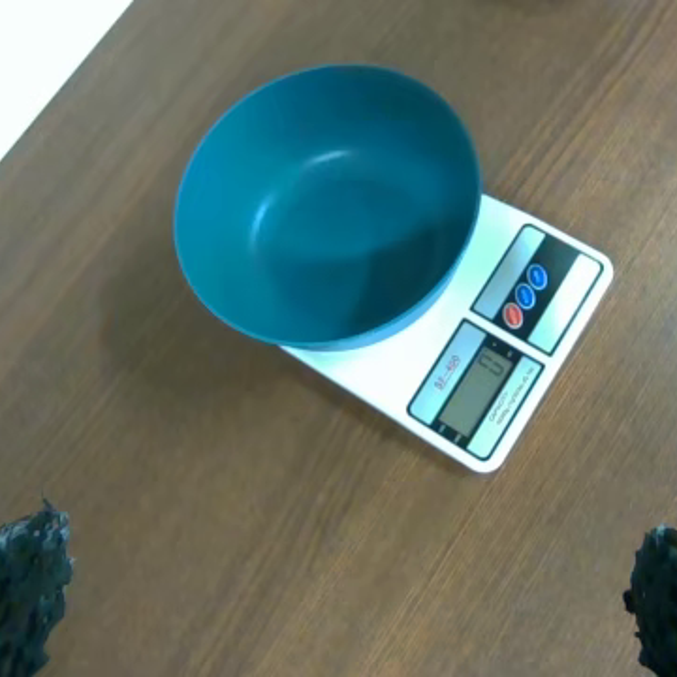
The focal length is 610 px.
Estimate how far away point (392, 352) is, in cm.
37.2
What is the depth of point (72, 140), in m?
0.515
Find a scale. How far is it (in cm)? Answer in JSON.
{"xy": [457, 375], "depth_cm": 36.2}
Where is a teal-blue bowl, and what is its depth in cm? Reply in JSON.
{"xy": [328, 205], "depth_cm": 39.2}
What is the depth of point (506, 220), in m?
0.384
